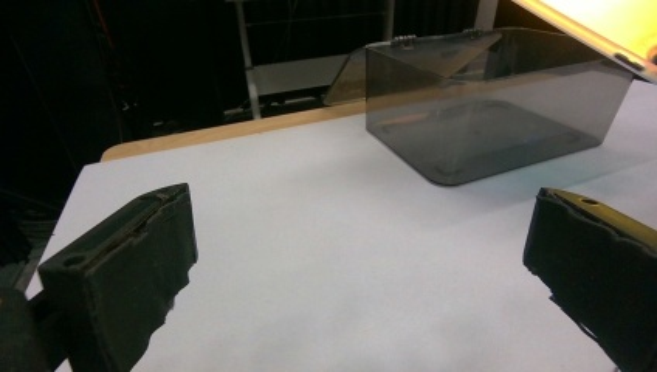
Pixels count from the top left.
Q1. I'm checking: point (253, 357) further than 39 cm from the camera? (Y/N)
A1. N.

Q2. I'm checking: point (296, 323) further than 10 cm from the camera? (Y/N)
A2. Y.

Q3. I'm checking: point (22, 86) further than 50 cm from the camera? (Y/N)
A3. Y.

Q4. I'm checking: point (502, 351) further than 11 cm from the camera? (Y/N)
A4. Y.

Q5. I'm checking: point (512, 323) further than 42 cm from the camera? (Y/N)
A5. N.

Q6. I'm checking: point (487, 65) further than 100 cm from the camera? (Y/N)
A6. N.

